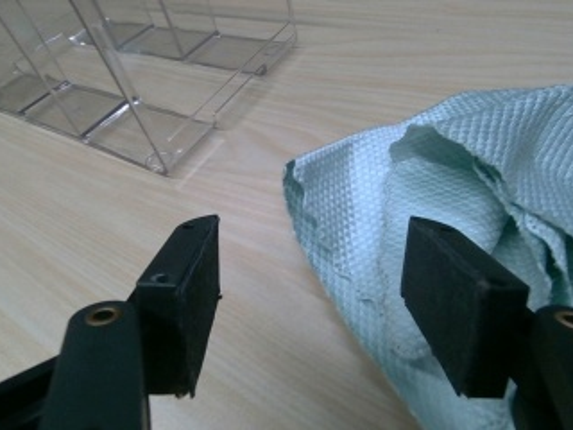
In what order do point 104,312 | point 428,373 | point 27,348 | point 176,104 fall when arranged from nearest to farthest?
point 104,312 → point 428,373 → point 27,348 → point 176,104

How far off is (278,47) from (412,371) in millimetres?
248

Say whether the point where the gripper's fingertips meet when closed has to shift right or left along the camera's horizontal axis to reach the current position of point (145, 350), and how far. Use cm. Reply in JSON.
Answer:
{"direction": "left", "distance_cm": 3.1}

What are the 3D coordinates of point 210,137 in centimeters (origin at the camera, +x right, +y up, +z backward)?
(-4.6, 4.7, -23.3)

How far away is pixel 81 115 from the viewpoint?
0.280 meters

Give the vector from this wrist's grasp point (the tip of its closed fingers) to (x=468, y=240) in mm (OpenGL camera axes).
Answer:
(34, 1, 28)

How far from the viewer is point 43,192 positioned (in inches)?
9.03

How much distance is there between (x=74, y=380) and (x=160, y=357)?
0.020 metres

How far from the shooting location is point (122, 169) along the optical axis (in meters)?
0.229

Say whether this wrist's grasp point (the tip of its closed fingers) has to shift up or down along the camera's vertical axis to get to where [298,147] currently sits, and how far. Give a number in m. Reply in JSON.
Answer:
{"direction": "up", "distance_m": 0.043}

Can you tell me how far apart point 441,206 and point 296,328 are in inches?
2.67

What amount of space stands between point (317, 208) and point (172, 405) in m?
0.091

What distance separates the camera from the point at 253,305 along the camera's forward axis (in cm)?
15.6

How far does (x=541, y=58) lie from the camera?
224mm

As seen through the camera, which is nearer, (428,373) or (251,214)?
(428,373)

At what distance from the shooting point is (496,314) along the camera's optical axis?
6.7 cm

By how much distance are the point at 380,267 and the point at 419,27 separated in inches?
8.27

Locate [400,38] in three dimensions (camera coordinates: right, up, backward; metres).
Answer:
(0.077, 0.120, -0.265)

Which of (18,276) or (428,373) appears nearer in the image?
(428,373)

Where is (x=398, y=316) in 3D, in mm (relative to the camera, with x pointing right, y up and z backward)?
(33, -30, -117)

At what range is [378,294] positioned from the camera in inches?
5.13

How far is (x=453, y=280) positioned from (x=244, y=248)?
0.367 ft

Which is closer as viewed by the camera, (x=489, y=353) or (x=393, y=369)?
(x=489, y=353)

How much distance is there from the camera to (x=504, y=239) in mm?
125

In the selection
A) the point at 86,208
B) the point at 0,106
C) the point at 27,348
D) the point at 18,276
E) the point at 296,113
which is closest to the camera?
the point at 27,348

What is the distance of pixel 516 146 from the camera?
0.135m

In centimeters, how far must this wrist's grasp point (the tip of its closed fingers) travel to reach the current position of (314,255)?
4.1
